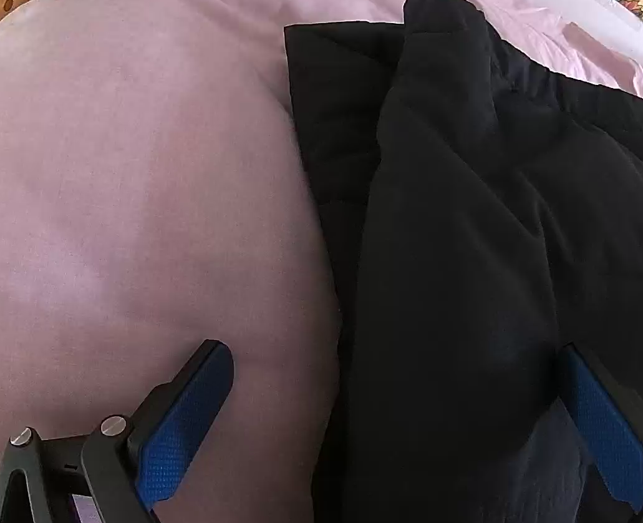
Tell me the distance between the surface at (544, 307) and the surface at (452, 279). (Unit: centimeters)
3.2 cm
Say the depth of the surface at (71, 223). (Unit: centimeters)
10.4 cm
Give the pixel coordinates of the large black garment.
(514, 262)
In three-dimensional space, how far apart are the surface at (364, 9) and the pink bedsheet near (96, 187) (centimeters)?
21.3 cm
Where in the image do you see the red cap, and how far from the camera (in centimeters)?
not in view
